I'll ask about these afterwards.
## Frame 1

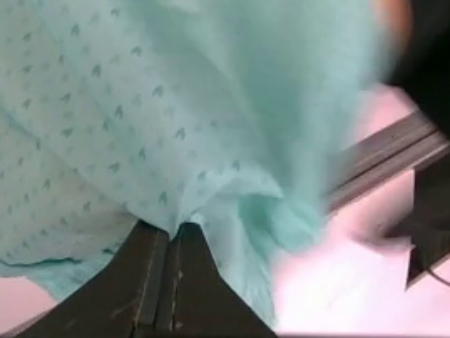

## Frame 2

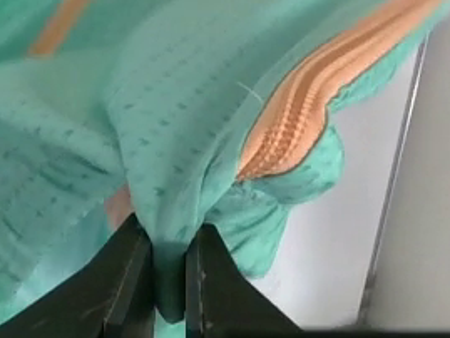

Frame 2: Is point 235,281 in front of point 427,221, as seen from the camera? Yes
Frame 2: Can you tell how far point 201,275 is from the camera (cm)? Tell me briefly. It's roughly 10.5 cm from the lens.
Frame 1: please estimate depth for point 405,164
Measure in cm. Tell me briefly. Approximately 54.0 cm.
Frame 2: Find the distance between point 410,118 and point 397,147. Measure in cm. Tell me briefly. 9.0 cm
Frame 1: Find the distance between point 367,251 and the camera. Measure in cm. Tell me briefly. 54.2 cm, roughly.
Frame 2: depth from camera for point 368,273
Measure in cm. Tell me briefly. Around 87.5 cm.
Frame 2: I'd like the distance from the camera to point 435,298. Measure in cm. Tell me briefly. I'd say 87.5 cm.
